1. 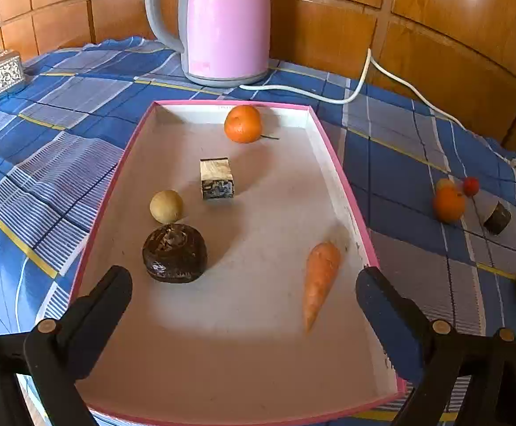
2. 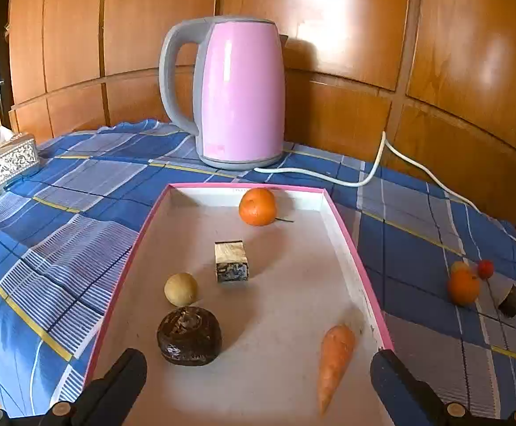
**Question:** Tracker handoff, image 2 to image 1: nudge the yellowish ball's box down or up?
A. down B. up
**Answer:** B. up

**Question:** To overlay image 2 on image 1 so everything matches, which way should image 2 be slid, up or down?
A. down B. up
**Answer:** B. up

